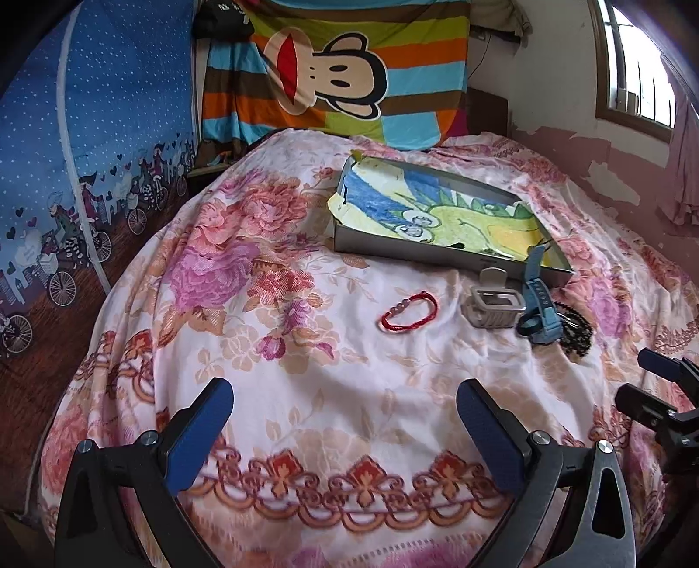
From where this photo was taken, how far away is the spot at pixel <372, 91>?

around 1.121 m

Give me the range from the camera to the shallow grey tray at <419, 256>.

around 0.294 m

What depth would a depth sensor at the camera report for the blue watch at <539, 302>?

around 0.234 m

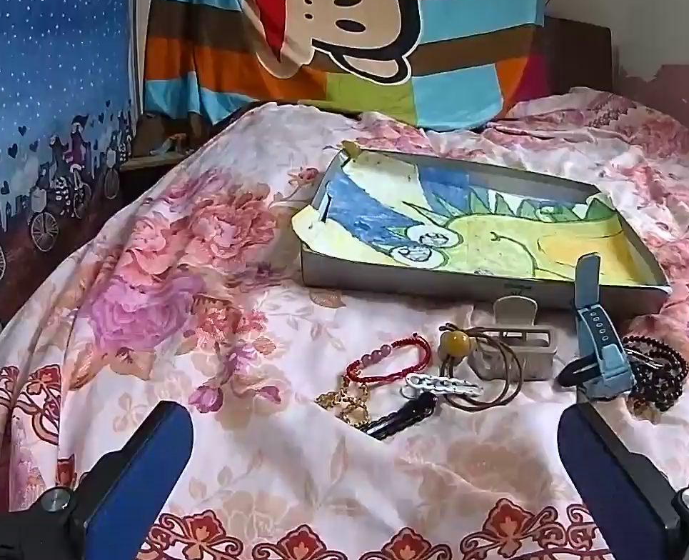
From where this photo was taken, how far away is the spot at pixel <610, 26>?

around 1.556 m

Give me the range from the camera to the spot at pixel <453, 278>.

around 0.347 m

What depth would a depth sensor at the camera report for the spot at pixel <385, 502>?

around 0.197 m

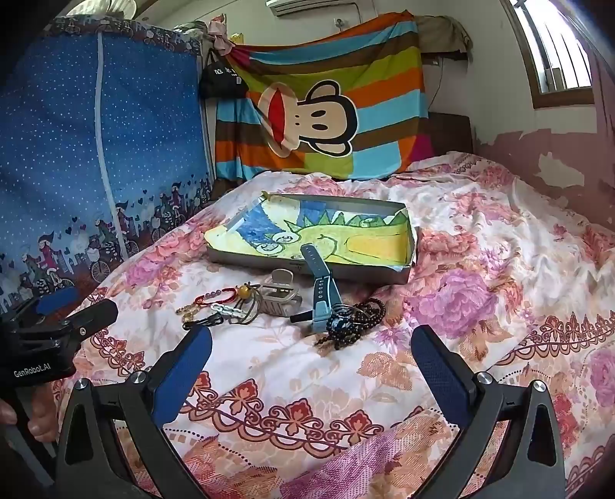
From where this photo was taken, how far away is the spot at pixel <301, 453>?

around 0.126 m

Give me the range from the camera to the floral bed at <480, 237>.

around 0.350 m

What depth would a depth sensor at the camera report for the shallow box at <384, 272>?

around 0.308 m

